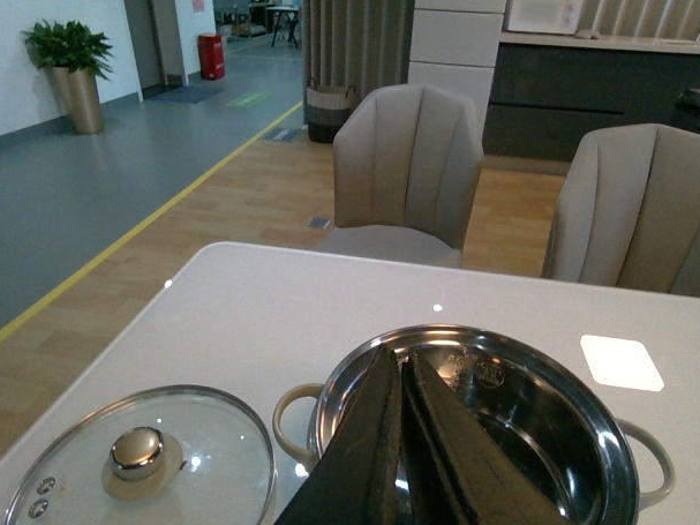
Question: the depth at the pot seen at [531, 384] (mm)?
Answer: 421

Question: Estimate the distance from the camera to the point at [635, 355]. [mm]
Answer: 640

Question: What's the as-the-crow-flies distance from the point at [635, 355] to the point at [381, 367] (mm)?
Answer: 688

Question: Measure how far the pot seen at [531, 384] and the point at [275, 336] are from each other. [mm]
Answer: 359

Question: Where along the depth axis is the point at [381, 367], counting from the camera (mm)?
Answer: 90

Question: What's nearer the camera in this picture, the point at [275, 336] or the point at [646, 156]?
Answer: point at [275, 336]

